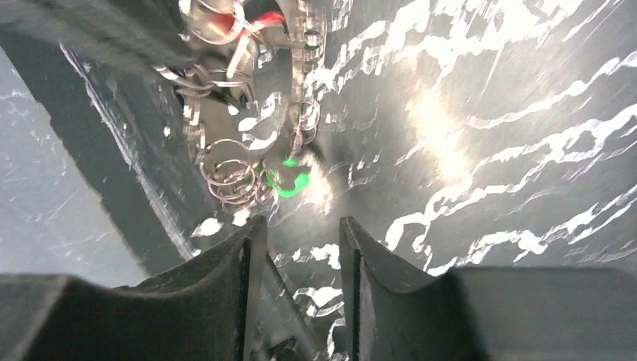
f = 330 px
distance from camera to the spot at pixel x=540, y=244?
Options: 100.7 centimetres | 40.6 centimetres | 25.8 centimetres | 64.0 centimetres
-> 25.8 centimetres
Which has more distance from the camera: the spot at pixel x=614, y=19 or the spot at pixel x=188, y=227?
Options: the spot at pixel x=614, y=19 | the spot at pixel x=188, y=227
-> the spot at pixel x=188, y=227
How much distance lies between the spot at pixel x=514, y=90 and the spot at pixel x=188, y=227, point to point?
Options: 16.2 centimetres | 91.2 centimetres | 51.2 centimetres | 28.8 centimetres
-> 28.8 centimetres
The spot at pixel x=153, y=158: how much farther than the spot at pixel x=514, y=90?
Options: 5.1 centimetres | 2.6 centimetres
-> 5.1 centimetres
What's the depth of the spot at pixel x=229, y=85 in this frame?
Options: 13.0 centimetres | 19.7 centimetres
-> 13.0 centimetres
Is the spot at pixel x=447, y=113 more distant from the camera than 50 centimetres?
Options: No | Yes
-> No
